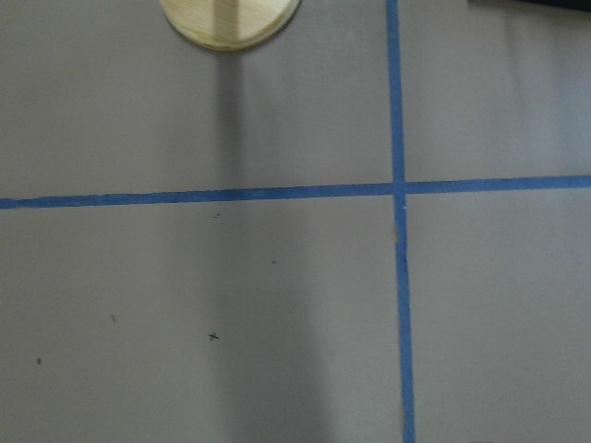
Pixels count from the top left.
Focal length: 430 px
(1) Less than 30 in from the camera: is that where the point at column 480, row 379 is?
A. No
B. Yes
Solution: B
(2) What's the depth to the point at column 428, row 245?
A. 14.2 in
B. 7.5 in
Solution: A
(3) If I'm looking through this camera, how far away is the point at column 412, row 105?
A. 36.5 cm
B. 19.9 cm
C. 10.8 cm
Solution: A
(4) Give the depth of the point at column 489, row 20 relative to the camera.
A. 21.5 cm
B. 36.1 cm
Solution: B
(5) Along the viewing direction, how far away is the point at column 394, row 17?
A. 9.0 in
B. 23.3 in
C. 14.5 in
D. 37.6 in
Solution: C
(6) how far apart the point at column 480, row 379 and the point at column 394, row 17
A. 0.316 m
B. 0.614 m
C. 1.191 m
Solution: A
